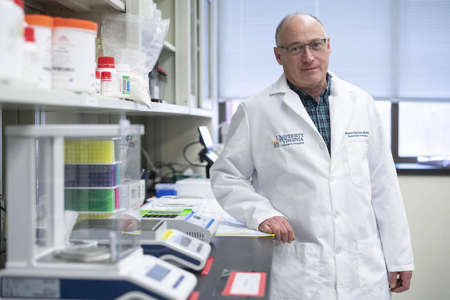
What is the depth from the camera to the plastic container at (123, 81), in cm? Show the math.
Edges: (121, 64), (126, 98)
Real size across the view ≈ 11.6 cm
Apparent size = √((126 - 121)² + (98 - 64)²) = 34 px
Focal length ≈ 440 px
Depth = focal length × real size / apparent size = 440 × 11.6 / 34 = 150.1 cm
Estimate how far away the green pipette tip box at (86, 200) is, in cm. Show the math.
Edges: (64, 200), (115, 200)
Real size across the view ≈ 13.3 cm
Apparent size = 115 - 64 = 51 px
Depth = focal length × real size / apparent size = 440 × 13.3 / 51 = 114.7 cm
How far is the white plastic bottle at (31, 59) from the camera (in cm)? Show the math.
Edges: (32, 27), (30, 85)
Real size across the view ≈ 11.2 cm
Apparent size = √((32 - 30)² + (85 - 27)²) = 58 px
Depth = focal length × real size / apparent size = 440 × 11.2 / 58 = 85.0 cm
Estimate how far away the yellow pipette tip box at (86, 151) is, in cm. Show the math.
Edges: (64, 151), (114, 151)
Real size across the view ≈ 13.5 cm
Apparent size = 114 - 64 = 50 px
Depth = focal length × real size / apparent size = 440 × 13.5 / 50 = 118.8 cm
